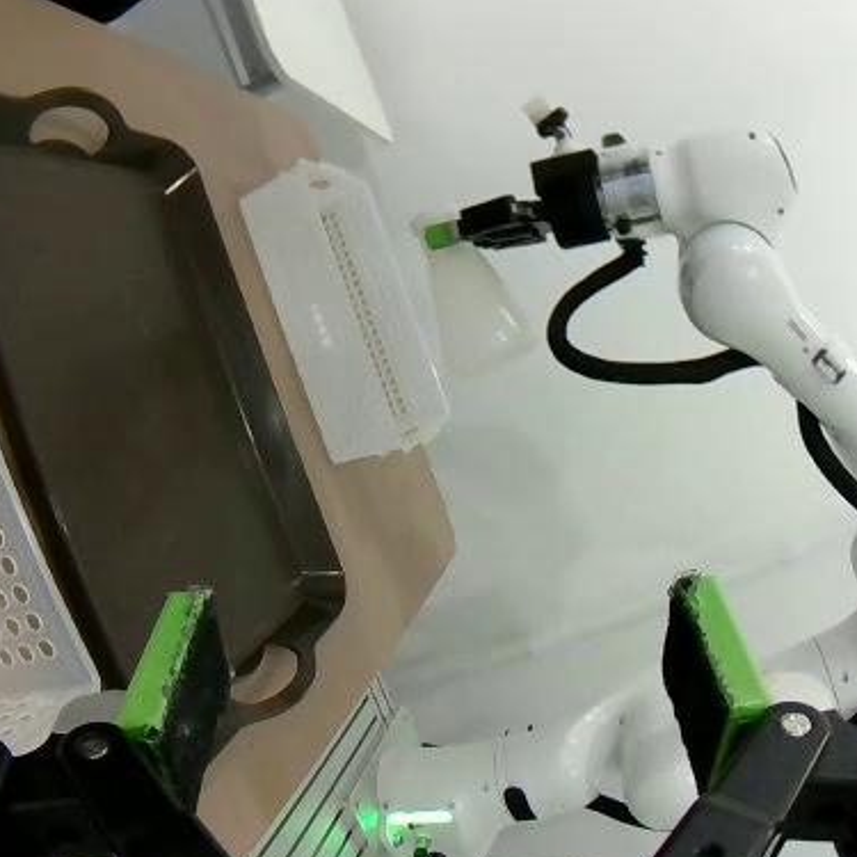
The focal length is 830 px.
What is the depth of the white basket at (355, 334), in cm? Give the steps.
True size ≈ 27.1 cm
Edge pixels: (293, 167), (396, 448)
Apparent size = √((396 − 293)² + (448 − 167)²) = 299 px
Depth = focal length × true size / apparent size = 830 × 27.1 / 299 = 75.2 cm
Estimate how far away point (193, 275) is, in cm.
61.8
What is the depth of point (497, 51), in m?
1.539
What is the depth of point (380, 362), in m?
0.932
